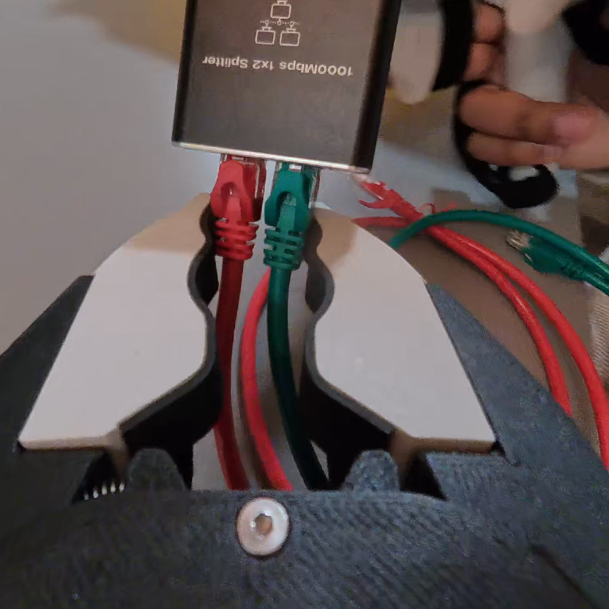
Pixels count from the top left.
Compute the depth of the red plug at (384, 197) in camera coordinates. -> 9.4 inches
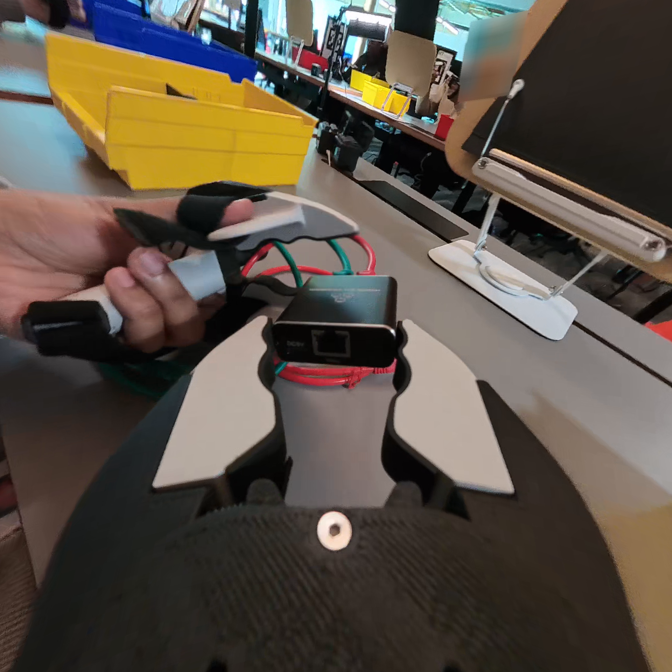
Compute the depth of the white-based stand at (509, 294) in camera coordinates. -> 17.1 inches
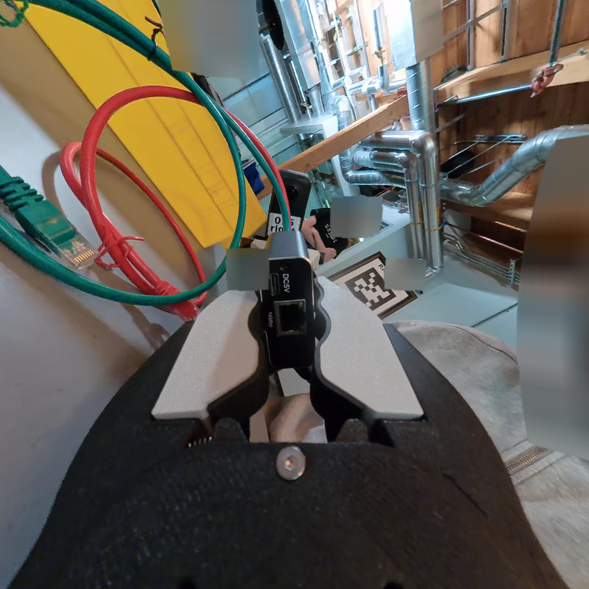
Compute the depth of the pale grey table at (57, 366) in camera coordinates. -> 3.5 inches
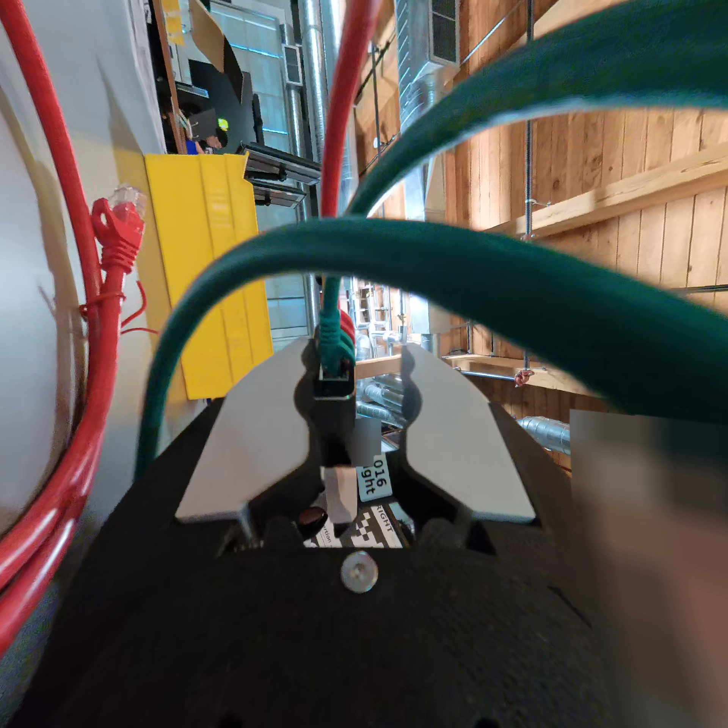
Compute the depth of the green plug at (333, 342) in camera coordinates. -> 5.1 inches
